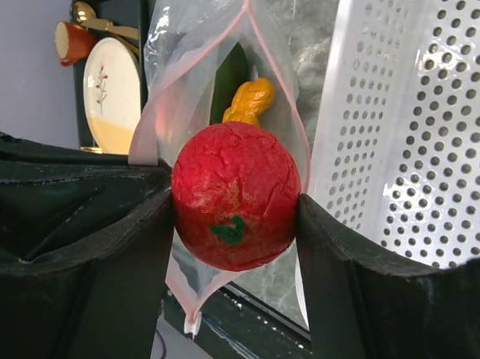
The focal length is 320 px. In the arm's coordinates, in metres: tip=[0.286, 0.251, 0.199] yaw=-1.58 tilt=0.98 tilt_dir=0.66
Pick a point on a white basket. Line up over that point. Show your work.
White basket: at (408, 149)
Where the gripper would land: (375, 159)
Gap right in the image ≈ 0.021 m
Gap up in the image ≈ 0.009 m
Image right, in the arm's axes = (cos(yaw), sin(yaw)) = (cos(-1.58), sin(-1.58)) = (-0.009, -1.000)
Image up, in the arm's axes = (-sin(yaw), cos(yaw)) = (1.000, -0.009)
Move = gap right × image right + gap up × image up = 0.021 × (-0.009, -1.000) + 0.009 × (1.000, -0.009) = (0.009, -0.021) m
Goal = tip + move = (0.286, 0.251) + (0.009, -0.021) = (0.295, 0.230) m
Distance to move = √(0.009² + (-0.021)²) = 0.023 m
Lined up before the move (within 0.02 m)? 0.023 ≥ 0.02, so no
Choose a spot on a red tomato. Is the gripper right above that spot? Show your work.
Red tomato: at (236, 178)
Where the gripper would land: (375, 159)
Gap right in the image ≈ 0.019 m (as if seen from straight overhead; perspective puts the point's pixel left of the landing spot)
Gap up in the image ≈ 0.015 m (as if seen from straight overhead; perspective puts the point's pixel below the landing spot)
Image right, in the arm's axes = (cos(yaw), sin(yaw)) = (cos(-1.58), sin(-1.58)) = (-0.009, -1.000)
Image up, in the arm's axes = (-sin(yaw), cos(yaw)) = (1.000, -0.009)
Move = gap right × image right + gap up × image up = 0.019 × (-0.009, -1.000) + 0.015 × (1.000, -0.009) = (0.015, -0.019) m
Goal = tip + move = (0.286, 0.251) + (0.015, -0.019) = (0.301, 0.232) m
Distance to move = √(0.015² + (-0.019)²) = 0.024 m
Lined up (within 0.02 m)? 0.024 ≥ 0.02, so no
